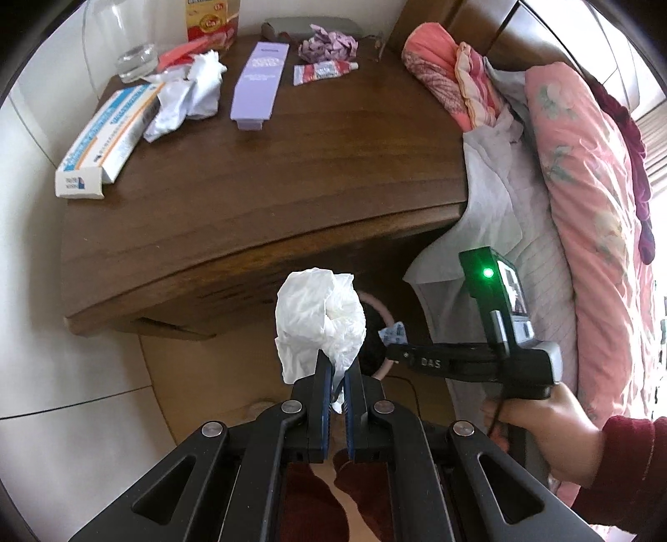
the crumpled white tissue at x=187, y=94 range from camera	5.9 inches
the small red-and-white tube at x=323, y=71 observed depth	9.2 inches
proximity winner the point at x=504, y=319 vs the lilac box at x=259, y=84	the point at x=504, y=319
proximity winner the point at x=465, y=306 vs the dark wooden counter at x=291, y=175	the dark wooden counter at x=291, y=175
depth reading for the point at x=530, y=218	10.6 inches
